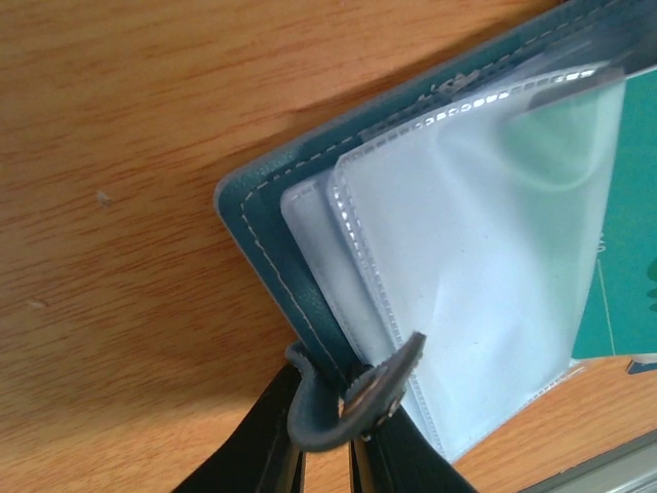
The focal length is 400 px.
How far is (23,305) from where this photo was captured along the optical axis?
68mm

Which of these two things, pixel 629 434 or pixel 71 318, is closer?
pixel 71 318

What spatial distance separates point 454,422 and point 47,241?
100 mm

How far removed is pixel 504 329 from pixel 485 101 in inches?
2.11

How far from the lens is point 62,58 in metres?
0.053

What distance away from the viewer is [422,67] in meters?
0.067

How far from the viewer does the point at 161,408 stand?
0.290 feet

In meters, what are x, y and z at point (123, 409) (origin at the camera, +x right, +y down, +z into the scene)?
(-0.043, 0.035, 0.085)

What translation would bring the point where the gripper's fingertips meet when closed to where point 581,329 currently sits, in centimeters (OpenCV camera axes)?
(6.5, -1.2, 0.6)

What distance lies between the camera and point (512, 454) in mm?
152

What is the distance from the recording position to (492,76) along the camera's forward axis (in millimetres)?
68

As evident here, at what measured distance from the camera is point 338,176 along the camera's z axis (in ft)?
0.212

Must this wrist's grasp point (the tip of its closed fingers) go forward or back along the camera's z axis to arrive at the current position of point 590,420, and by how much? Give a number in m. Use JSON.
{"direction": "forward", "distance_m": 0.061}

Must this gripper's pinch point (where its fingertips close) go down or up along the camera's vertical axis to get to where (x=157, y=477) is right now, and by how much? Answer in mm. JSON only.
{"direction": "down", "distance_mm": 24}

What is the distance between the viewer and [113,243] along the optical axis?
67 millimetres

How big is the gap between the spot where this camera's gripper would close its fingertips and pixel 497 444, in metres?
0.087

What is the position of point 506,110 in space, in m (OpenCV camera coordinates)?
(0.031, -0.022, 0.067)

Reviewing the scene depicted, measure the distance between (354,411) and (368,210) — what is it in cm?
3.6

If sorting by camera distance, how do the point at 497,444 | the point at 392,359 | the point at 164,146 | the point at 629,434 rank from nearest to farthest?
the point at 164,146 → the point at 392,359 → the point at 497,444 → the point at 629,434

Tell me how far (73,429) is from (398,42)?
99mm

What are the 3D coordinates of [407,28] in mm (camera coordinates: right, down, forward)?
(13, -34, 63)

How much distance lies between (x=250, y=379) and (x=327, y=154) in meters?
0.055

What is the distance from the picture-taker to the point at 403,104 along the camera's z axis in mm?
67

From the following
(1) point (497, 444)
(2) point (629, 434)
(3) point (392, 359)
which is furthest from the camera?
(2) point (629, 434)

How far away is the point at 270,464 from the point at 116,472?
2.39 inches

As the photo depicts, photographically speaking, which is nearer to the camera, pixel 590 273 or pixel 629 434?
pixel 590 273
